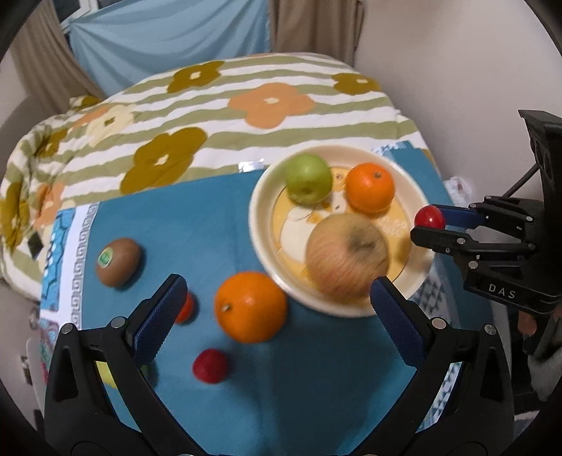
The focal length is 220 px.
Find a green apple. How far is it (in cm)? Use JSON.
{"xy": [308, 179], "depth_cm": 20.8}
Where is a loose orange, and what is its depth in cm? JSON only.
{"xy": [250, 306], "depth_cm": 14.4}
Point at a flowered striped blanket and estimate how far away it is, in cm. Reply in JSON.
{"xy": [225, 105], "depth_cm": 66.0}
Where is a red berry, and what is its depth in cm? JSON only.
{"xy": [210, 365], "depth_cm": 14.1}
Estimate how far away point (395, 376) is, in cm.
14.6
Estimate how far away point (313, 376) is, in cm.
15.5
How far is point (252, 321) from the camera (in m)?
0.141
